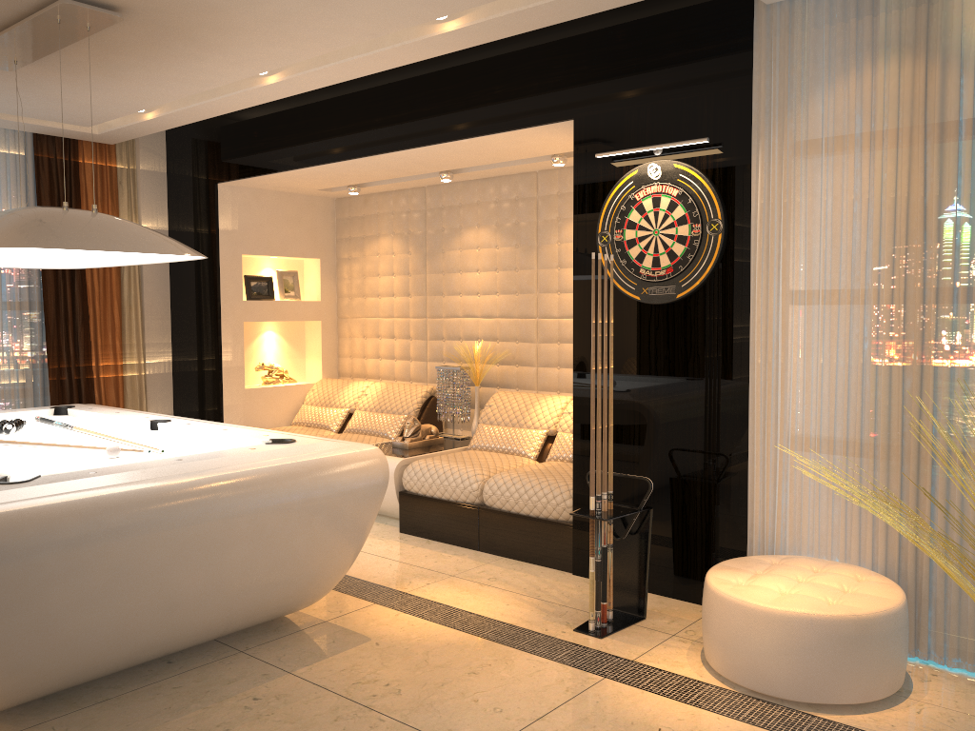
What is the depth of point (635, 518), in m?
3.711
